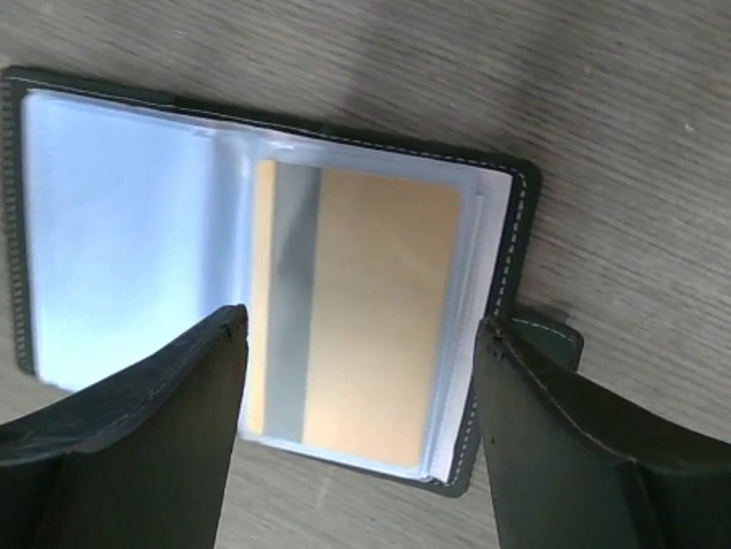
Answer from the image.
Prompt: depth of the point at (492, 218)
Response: around 6.3 inches

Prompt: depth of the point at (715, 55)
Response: around 5.5 inches

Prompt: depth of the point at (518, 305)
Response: around 6.7 inches

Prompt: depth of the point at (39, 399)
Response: around 8.9 inches

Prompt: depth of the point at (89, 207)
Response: around 7.3 inches

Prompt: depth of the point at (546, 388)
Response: around 3.9 inches

